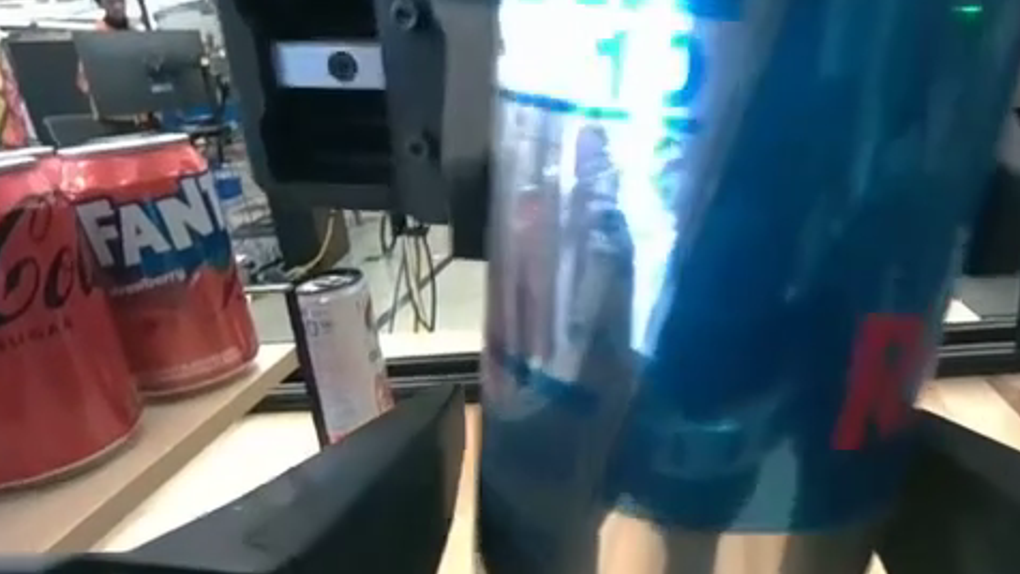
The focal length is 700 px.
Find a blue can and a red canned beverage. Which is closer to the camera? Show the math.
Blue can: pixel (763, 50), depth ~ 5.5 cm
Red canned beverage: pixel (136, 178), depth ~ 30.8 cm
Comparison: 5.5 < 30.8
Answer: blue can
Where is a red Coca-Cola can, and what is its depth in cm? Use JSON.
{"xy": [24, 395], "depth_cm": 25.8}
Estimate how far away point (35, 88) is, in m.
4.39
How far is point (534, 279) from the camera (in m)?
0.07
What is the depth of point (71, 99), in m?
4.43
